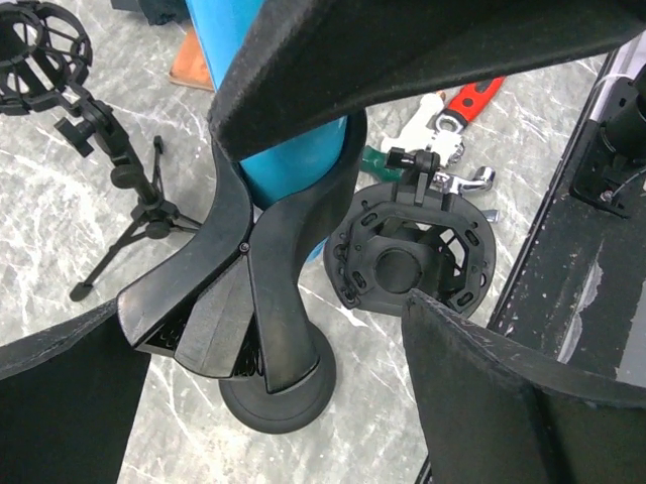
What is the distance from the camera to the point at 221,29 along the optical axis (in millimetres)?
77

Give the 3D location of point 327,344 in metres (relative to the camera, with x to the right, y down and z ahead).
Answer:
(0.004, 0.098, 0.417)

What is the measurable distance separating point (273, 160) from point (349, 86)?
0.036m

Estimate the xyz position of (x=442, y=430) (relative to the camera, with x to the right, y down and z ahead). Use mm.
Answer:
(30, 47, 109)

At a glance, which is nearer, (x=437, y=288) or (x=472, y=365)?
(x=472, y=365)

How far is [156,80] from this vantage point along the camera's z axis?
1.732ft

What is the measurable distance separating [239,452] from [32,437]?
0.340 meters

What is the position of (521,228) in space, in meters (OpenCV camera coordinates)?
(0.216, -0.015, 0.489)

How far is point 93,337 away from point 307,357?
51mm

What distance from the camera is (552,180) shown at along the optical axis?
1.727ft

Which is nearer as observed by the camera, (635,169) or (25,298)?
(25,298)

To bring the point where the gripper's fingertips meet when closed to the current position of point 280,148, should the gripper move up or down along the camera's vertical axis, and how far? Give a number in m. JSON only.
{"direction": "up", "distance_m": 0.040}

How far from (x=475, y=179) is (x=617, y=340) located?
0.211m

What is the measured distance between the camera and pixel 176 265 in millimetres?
113

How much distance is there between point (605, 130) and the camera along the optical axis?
52.5 cm

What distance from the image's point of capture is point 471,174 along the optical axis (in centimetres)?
51.0

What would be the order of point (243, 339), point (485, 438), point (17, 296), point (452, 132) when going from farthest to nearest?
point (452, 132) > point (17, 296) > point (243, 339) > point (485, 438)

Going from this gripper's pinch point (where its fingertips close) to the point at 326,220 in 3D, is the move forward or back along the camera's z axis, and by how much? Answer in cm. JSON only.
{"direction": "back", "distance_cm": 2.3}

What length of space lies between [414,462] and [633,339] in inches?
10.00

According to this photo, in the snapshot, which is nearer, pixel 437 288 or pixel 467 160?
pixel 437 288

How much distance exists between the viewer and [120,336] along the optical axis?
0.368ft

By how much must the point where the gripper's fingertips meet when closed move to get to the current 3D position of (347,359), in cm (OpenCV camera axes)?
(3.8, 9.4, 27.0)

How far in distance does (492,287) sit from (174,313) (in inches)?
16.09

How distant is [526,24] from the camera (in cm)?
7.9

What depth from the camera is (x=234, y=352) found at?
0.361 feet

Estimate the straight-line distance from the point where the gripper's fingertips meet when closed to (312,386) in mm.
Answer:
273

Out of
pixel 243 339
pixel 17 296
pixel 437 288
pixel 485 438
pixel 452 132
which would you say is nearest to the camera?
pixel 485 438
